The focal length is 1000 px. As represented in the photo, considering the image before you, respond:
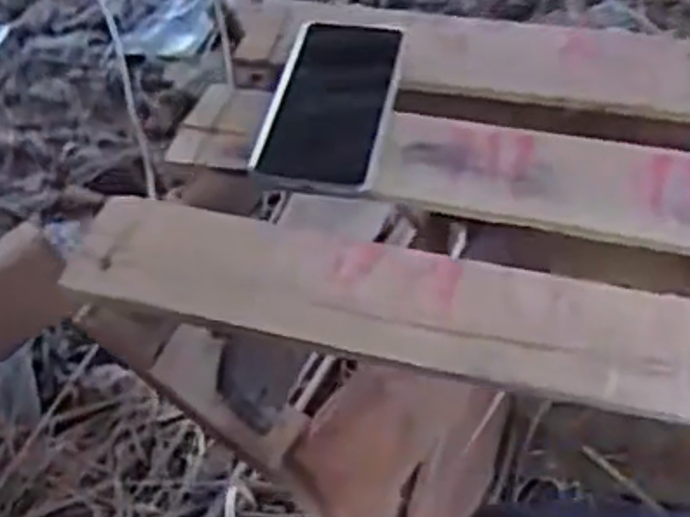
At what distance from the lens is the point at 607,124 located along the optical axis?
2.148ft

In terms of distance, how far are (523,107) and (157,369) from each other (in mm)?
293

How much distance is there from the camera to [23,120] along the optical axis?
1.08 m

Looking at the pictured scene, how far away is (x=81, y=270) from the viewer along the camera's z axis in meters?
0.58

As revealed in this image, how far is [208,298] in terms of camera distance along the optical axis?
567mm

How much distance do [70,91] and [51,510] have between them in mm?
498

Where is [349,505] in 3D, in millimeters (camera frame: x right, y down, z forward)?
(3, 164, 670)

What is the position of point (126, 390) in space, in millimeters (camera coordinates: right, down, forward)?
(-183, 111, 855)

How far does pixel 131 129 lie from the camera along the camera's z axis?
105.2 cm

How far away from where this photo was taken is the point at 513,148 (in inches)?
24.99

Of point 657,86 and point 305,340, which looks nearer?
point 305,340

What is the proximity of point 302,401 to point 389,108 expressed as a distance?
20.3 centimetres

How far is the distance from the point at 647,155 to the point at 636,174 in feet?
0.07

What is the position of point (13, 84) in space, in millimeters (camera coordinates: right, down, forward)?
(-364, -192, 1109)

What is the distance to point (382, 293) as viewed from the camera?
21.87 inches

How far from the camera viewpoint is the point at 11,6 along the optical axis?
4.027ft

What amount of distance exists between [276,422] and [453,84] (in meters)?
0.26

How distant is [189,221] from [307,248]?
0.07m

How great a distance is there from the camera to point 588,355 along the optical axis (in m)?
0.52
